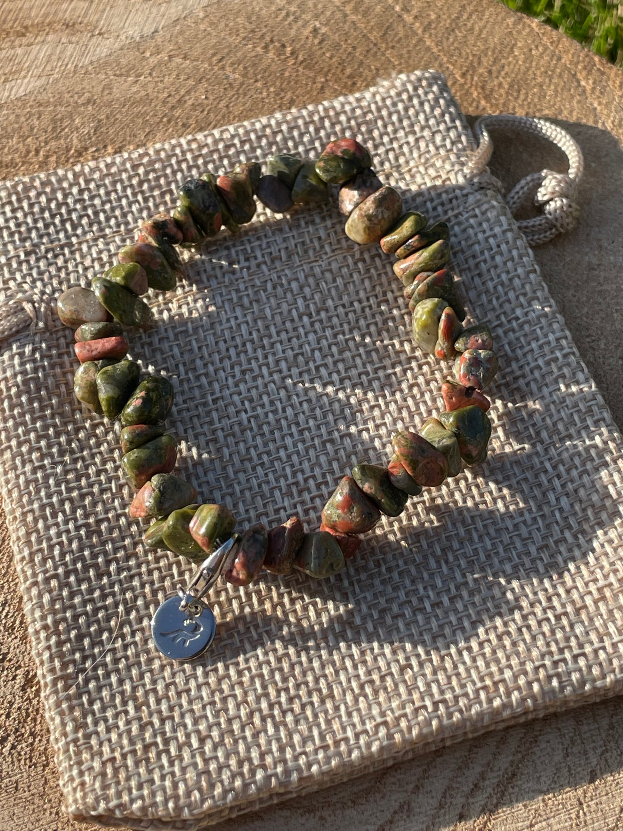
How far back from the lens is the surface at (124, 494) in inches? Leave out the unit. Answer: 8.8
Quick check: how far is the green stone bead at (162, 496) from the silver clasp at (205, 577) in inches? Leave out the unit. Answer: 0.6
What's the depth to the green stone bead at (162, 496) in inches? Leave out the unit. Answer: 8.5
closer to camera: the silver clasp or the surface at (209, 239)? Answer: silver clasp
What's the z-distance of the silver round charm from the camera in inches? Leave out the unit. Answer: 8.2
